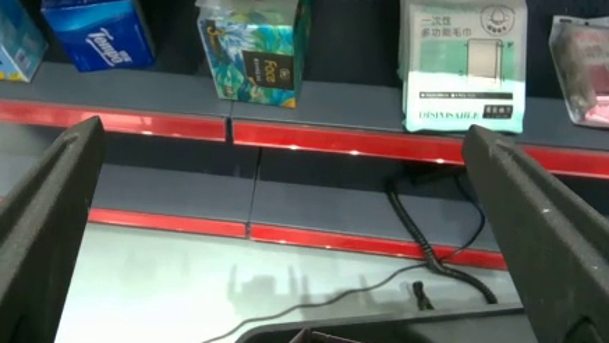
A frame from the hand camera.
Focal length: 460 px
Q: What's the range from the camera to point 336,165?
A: About 1121 mm.
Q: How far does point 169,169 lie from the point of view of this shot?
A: Maybe 1113 mm.
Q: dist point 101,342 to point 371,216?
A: Roughly 726 mm.
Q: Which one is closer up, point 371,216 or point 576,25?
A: Point 576,25, I think.
